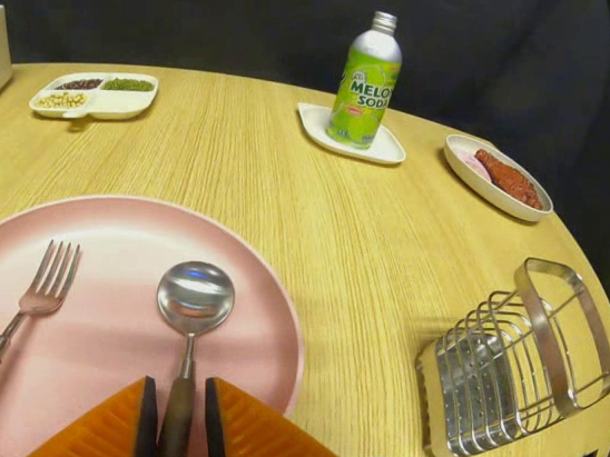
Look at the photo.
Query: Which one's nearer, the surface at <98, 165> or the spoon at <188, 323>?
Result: The spoon at <188, 323>.
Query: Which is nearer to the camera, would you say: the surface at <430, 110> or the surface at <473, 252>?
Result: The surface at <473, 252>.
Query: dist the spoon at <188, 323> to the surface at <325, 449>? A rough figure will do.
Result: 11 centimeters.
